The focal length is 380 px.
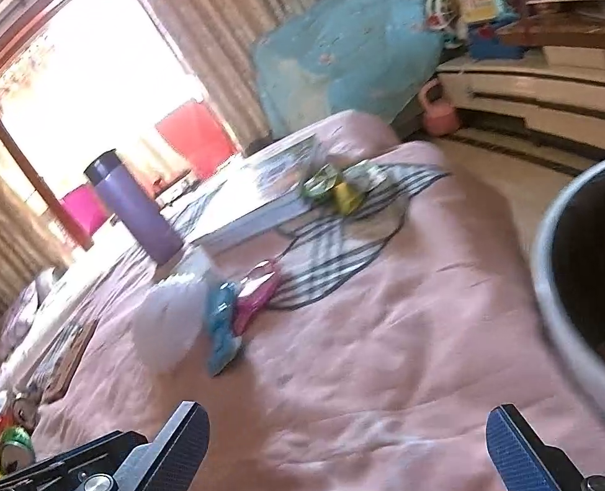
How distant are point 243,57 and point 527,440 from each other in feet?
8.115

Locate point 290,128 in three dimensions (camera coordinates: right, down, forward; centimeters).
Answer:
(-7.5, -65.9, 209.2)

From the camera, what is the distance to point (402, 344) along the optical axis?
0.637 ft

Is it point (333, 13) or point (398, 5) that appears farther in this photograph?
point (333, 13)

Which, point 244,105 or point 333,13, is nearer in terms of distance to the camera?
point 333,13

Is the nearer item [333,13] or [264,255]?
[264,255]

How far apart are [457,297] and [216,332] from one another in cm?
18.8

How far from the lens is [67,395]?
1.389ft

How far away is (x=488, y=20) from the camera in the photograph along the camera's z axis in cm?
110.4

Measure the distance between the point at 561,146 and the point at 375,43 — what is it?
2.937 ft

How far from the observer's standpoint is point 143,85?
3006 mm

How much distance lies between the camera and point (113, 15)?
2.500 meters

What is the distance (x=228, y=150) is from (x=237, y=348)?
3554 mm

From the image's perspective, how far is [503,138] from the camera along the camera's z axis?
130.0 cm

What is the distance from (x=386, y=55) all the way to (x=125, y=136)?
104.25 inches

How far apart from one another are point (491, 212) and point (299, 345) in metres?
0.166

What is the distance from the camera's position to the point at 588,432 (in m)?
0.097

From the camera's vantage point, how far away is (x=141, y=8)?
1982 millimetres

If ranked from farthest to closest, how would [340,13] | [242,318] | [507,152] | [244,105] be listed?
1. [244,105]
2. [340,13]
3. [507,152]
4. [242,318]

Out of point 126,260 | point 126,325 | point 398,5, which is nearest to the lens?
point 126,325

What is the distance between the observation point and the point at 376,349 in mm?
202

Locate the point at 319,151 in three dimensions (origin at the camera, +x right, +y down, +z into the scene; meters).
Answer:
(0.022, -0.128, 0.509)

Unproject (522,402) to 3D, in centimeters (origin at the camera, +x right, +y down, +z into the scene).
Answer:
(8.7, 6.0, 12.4)
